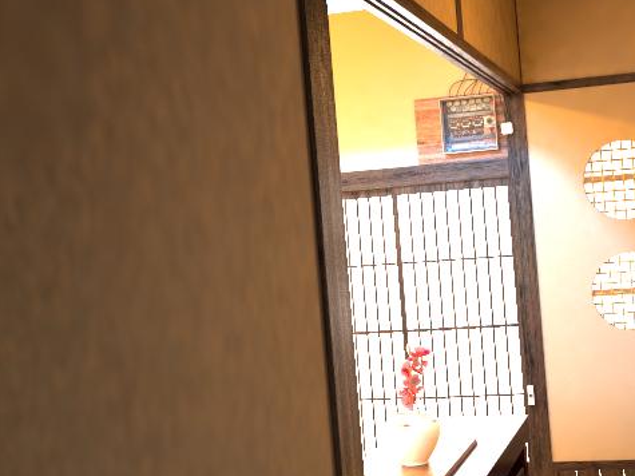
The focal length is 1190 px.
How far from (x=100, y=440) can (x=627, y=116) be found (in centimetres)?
510

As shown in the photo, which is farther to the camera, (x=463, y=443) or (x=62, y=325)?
(x=463, y=443)

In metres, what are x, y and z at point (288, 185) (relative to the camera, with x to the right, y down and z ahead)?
(-0.06, -0.11, 2.43)

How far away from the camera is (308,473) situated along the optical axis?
2412 millimetres

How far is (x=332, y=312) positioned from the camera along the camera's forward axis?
2610 millimetres

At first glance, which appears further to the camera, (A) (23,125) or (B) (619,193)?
(B) (619,193)

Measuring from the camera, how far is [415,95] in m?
6.55

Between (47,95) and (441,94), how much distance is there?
5.13 metres

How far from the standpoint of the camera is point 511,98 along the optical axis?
6390 mm

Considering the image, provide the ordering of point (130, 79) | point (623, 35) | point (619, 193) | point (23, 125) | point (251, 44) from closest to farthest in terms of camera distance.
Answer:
point (23, 125) → point (130, 79) → point (251, 44) → point (623, 35) → point (619, 193)

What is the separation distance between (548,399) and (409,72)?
194 centimetres

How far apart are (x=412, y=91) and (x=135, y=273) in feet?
16.3

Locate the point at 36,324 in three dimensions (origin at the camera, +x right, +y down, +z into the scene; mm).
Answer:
(-341, 105, 1455)

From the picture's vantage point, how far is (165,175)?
72.8 inches

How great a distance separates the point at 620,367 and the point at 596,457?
1.67ft

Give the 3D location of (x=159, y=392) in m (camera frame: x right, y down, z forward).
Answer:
(-0.23, 0.23, 1.77)

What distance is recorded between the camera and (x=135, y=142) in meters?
1.76

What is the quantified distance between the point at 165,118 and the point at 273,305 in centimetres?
55

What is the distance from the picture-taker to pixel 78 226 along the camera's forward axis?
5.16 feet

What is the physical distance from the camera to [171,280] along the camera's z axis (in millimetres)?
1843

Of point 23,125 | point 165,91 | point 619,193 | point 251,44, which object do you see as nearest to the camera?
point 23,125

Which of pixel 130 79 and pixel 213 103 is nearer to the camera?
pixel 130 79

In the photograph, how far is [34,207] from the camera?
1.47 m
